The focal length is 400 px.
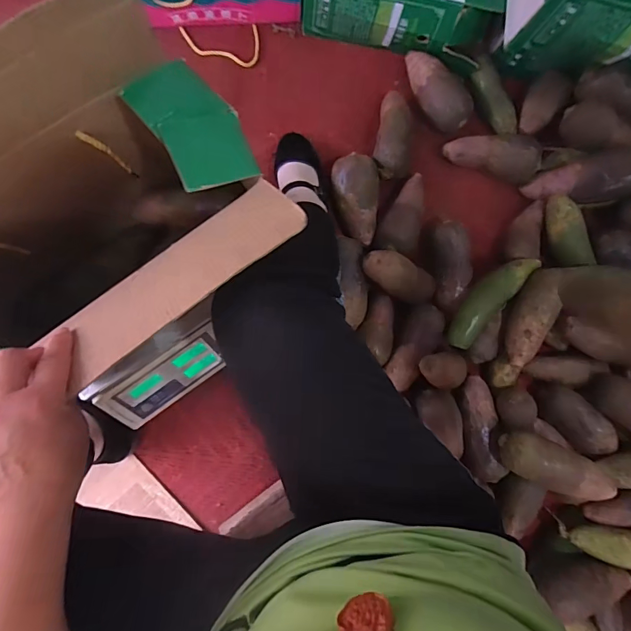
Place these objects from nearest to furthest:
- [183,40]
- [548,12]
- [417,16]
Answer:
1. [548,12]
2. [417,16]
3. [183,40]

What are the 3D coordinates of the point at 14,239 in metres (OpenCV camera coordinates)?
(-0.344, -0.087, 0.454)

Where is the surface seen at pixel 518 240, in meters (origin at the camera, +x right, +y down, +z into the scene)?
(0.367, -0.135, 0.719)

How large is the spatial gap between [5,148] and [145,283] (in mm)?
176

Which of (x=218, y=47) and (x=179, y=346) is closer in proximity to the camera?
(x=179, y=346)

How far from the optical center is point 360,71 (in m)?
0.77

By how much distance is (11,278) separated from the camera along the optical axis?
484 millimetres

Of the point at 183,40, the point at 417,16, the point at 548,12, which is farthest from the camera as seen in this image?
the point at 183,40

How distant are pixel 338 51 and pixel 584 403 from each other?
0.79 metres

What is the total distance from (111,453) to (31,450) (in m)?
0.42

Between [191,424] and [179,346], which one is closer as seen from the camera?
[179,346]

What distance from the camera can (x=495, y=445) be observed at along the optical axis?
0.67 m

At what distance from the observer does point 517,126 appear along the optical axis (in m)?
0.76

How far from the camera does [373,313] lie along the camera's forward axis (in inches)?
26.91

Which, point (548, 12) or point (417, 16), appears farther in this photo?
point (417, 16)

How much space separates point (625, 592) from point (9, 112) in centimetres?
105.2

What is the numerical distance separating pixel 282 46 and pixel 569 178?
585mm

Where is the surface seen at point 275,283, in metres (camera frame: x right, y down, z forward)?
(-0.038, -0.031, 0.382)

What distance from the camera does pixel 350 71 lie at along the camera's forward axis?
2.524ft

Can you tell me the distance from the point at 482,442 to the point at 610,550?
0.817 ft

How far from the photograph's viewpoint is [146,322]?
11.87 inches

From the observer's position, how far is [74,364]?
0.984 ft

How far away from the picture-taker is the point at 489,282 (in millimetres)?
670
